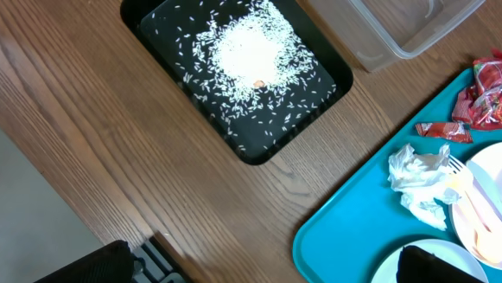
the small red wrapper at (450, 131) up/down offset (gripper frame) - Down 0.07m.
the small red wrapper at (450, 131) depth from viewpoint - 0.39m.
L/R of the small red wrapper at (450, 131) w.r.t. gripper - Right.
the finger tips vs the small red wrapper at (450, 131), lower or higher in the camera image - Lower.
